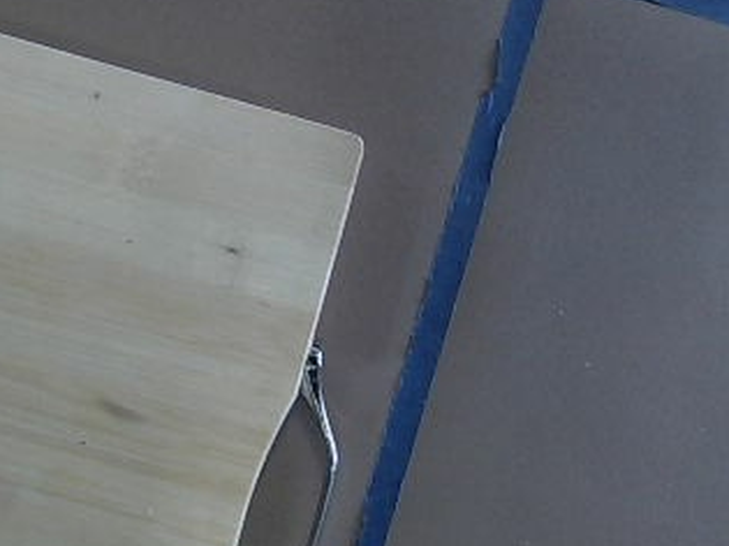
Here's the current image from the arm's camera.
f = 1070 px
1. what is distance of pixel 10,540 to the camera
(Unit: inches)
approx. 12.3 inches
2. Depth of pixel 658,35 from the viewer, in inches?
approx. 13.6 inches
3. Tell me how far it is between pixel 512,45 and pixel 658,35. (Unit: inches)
approx. 1.8 inches
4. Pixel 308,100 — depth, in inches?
approx. 13.2 inches
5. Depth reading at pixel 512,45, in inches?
approx. 13.4 inches
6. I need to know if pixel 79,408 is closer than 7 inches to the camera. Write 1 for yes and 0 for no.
0
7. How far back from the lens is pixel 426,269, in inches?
approx. 13.3 inches
